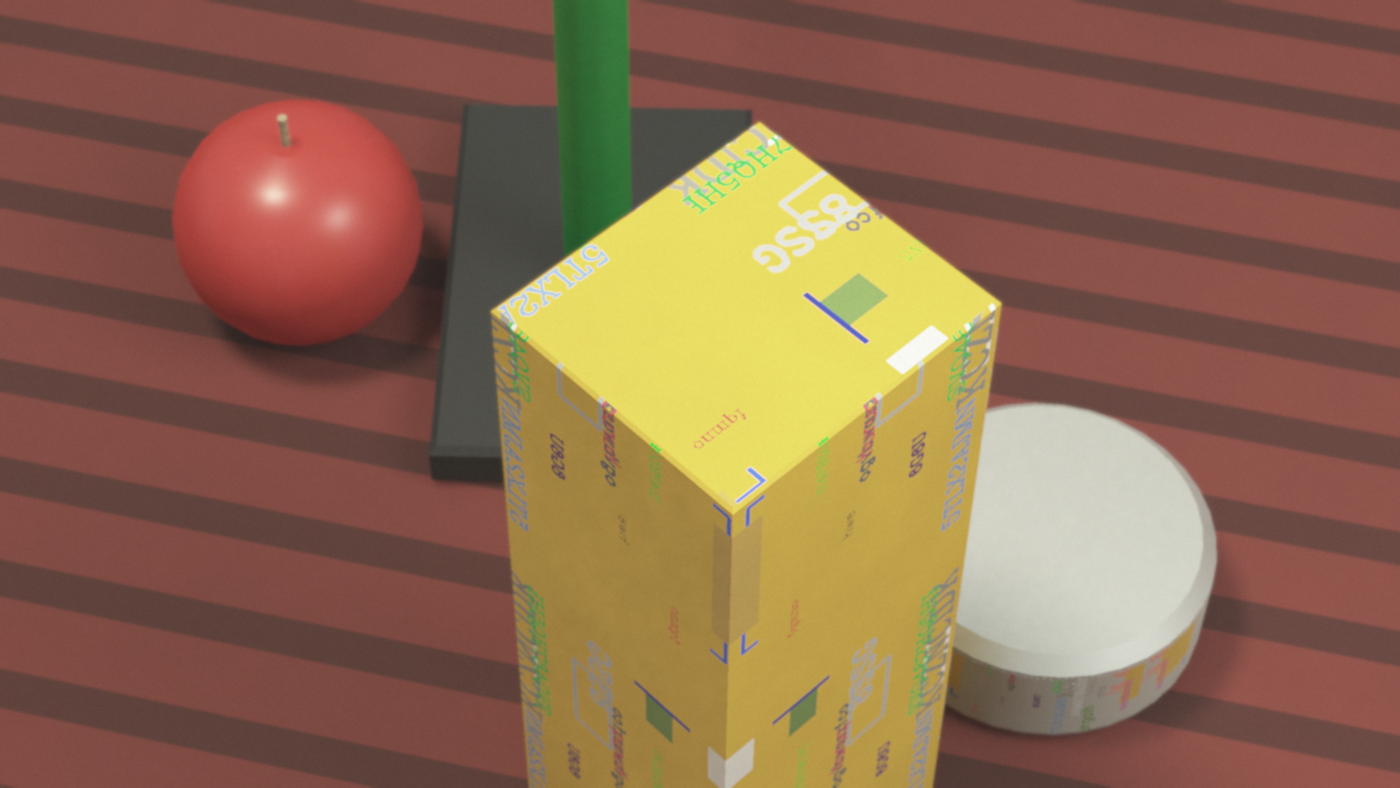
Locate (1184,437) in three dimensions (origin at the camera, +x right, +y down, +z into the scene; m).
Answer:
(0.133, 0.012, 0.771)

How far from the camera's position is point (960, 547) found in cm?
60.7

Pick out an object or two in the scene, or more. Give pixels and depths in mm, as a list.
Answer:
- can [1076, 573]: 700 mm

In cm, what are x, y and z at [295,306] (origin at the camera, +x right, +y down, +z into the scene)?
(-10.8, -2.3, 75.1)

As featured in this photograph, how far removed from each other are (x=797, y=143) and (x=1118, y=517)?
182mm

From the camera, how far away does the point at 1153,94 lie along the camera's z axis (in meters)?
0.852

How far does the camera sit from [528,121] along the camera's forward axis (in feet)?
2.697

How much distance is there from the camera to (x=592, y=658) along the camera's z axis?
605mm

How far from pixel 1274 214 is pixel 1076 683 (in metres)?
0.197

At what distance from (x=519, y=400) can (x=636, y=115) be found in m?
0.281

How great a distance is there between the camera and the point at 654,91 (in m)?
0.851

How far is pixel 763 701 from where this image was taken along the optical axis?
22.74 inches

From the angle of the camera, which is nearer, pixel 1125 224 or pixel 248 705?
pixel 248 705

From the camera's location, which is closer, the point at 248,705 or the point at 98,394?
the point at 248,705

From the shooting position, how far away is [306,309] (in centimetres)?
75.3

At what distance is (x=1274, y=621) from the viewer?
73.4cm

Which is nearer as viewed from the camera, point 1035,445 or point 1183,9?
point 1035,445

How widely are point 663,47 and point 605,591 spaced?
0.320 metres
